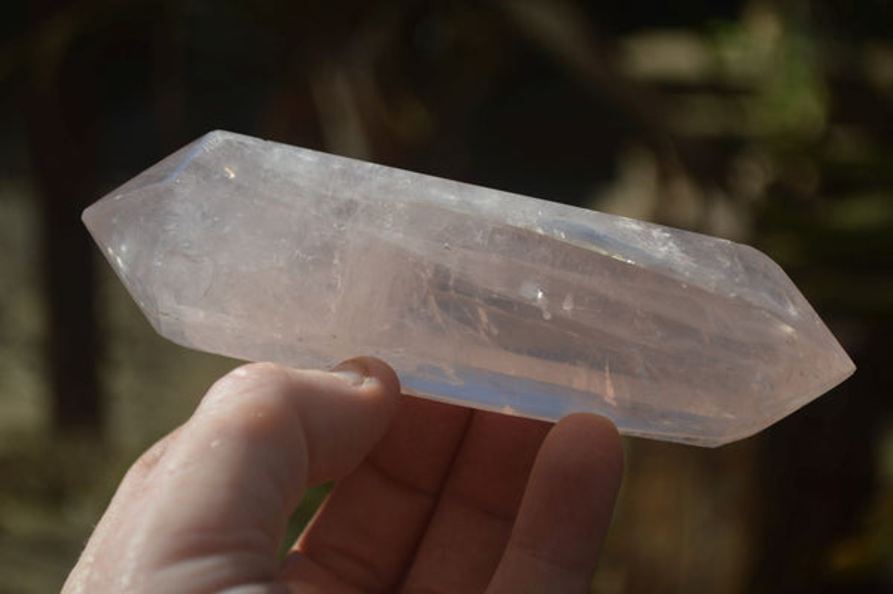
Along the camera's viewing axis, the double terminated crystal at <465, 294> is 9.9 inches out.
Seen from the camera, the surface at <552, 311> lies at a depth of 9.9 inches.
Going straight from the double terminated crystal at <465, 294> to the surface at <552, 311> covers 0.6 inches.
